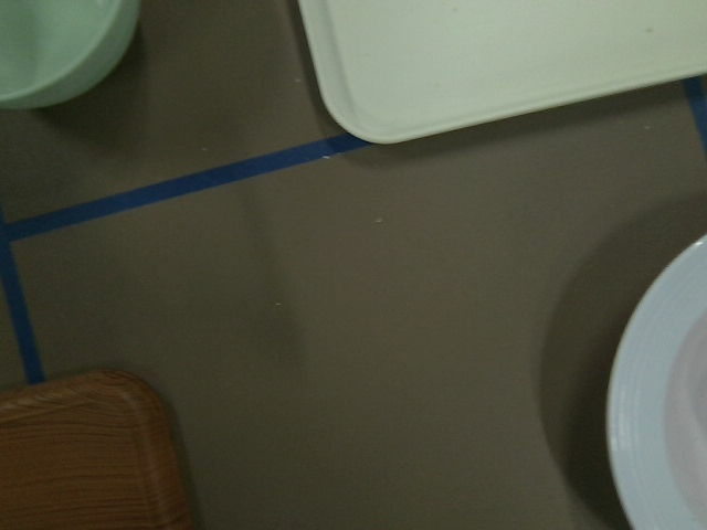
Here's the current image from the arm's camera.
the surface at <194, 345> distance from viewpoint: 0.288 m
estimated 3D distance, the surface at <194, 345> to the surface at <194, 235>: 0.061 m
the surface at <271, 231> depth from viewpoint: 0.289 m
